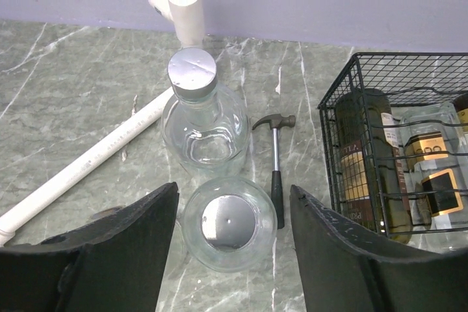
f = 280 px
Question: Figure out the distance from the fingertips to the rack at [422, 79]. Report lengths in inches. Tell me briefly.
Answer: Roughly 17.5 inches.

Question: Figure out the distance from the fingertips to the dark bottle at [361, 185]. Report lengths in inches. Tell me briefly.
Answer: Roughly 9.7 inches.

